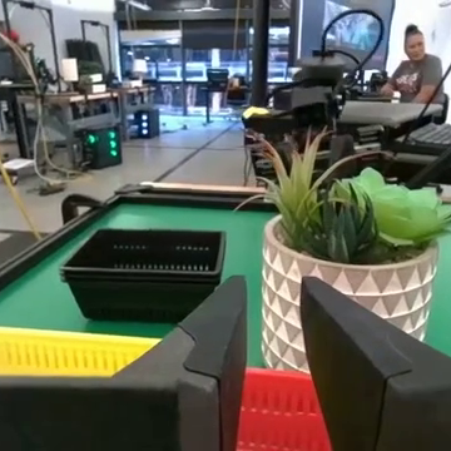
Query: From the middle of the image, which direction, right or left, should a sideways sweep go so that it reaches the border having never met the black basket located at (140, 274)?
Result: Right
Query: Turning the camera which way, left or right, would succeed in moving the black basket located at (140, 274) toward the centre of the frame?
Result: Left
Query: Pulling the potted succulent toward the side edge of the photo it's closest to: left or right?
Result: Right
